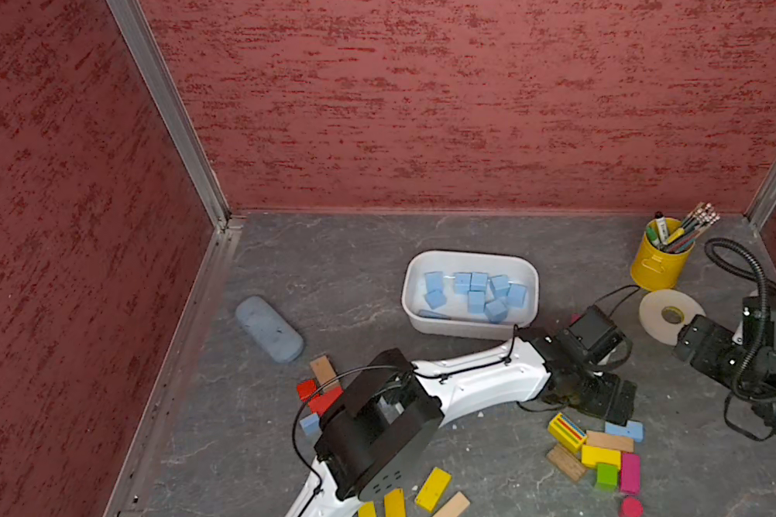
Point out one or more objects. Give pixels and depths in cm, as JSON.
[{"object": "yellow block right cluster", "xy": [589, 456], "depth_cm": 88.6}, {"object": "yellow pen holder can", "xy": [660, 258], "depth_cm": 103.1}, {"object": "magenta long block", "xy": [630, 463], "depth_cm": 88.1}, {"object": "magenta cylinder block", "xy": [630, 510], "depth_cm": 82.8}, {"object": "long tan wooden block", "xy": [449, 514], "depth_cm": 82.9}, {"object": "pens in can", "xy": [702, 218], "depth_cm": 99.5}]
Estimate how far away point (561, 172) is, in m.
1.166
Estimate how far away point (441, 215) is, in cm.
124.7
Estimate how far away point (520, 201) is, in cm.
124.1
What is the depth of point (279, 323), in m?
1.019
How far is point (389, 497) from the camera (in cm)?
84.4
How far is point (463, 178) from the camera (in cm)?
117.6
